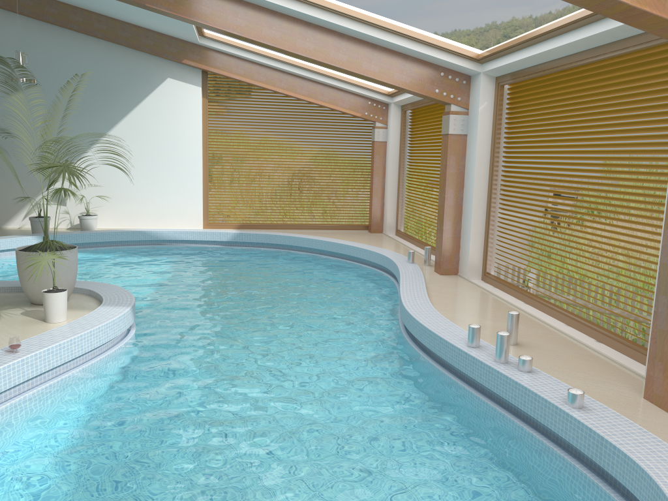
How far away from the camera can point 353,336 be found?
6719 mm

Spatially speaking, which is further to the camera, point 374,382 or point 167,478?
point 374,382

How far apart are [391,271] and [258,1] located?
4.75m

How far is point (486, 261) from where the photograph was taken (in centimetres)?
870

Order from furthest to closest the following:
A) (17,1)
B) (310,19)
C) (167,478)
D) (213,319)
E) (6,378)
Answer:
(17,1) > (310,19) > (213,319) > (6,378) > (167,478)

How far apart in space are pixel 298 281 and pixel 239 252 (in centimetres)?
309

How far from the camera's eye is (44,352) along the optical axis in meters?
5.02

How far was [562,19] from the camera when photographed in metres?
6.04

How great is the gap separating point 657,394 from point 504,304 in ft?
9.93

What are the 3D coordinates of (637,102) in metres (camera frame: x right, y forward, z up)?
(3.02, 5.76, 1.48)

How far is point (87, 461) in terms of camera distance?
3868 millimetres

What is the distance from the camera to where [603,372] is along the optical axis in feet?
16.6

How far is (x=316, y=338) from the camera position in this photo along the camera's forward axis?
661 centimetres

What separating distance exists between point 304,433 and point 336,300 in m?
4.12

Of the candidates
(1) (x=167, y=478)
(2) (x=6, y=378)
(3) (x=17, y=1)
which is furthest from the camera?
(3) (x=17, y=1)

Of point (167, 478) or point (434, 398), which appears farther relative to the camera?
point (434, 398)

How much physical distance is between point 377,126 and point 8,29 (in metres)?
8.26

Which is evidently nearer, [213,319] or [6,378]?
[6,378]

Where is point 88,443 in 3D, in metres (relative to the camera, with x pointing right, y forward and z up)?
(-1.74, 4.10, -1.37)

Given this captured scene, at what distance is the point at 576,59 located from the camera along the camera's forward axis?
6.36 meters

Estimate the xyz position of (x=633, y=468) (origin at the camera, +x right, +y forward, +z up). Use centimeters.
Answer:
(178, 343, -130)

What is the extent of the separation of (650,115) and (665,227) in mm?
1806

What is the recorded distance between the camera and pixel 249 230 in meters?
13.8
